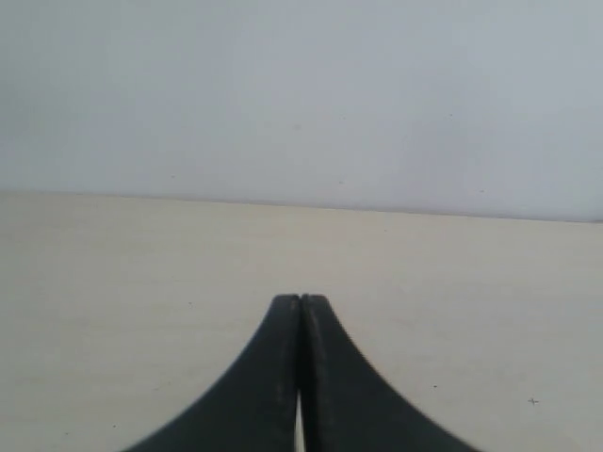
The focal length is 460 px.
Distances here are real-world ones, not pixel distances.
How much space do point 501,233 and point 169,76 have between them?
548 mm

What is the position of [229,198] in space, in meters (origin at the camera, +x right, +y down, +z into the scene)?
(-0.107, -0.011, 0.701)

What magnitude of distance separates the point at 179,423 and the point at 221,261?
488 millimetres

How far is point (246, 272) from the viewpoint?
20.86 inches

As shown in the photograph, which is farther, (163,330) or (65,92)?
(65,92)

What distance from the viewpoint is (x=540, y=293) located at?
1.913 feet

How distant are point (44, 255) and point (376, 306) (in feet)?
1.195

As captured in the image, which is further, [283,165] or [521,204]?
[521,204]

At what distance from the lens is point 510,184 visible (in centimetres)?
78.1

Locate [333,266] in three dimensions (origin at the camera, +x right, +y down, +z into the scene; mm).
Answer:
(41, 76, 570)

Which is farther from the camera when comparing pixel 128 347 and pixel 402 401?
pixel 128 347

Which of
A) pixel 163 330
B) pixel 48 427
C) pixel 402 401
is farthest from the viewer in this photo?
pixel 163 330

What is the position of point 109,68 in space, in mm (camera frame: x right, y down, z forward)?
(-238, -172, 586)

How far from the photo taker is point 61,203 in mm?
619

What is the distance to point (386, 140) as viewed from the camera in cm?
70.2

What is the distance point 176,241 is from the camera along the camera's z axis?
0.572 m

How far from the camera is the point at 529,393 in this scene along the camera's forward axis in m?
0.423

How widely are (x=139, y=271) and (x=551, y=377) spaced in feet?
1.400

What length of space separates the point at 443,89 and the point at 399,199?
0.597ft

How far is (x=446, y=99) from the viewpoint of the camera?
687mm

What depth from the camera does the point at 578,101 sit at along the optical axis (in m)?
0.727

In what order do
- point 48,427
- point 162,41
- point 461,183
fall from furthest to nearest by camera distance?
point 461,183, point 162,41, point 48,427

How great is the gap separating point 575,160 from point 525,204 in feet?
0.343
